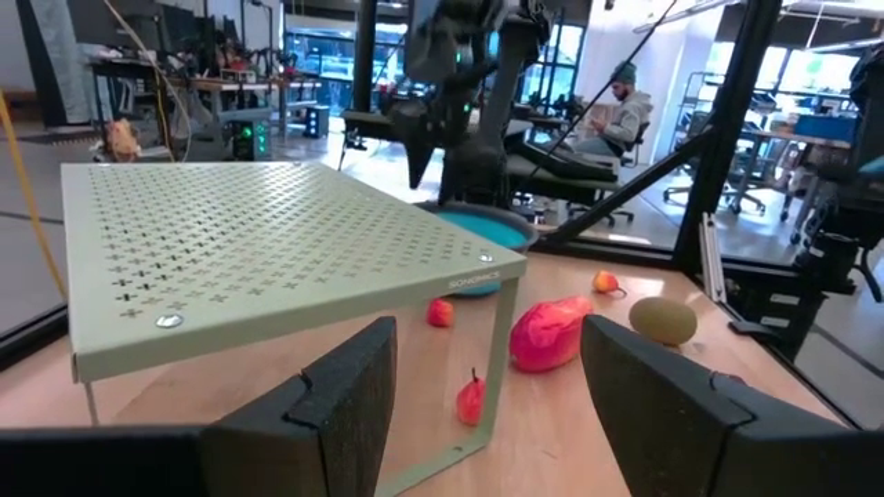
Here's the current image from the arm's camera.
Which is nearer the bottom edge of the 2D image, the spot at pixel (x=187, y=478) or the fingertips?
The spot at pixel (x=187, y=478)
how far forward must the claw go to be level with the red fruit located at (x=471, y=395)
Roughly 19.7 centimetres
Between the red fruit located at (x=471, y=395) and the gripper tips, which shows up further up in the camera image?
The gripper tips
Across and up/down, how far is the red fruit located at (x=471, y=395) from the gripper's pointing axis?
Right 1.0 centimetres, down 17.1 centimetres
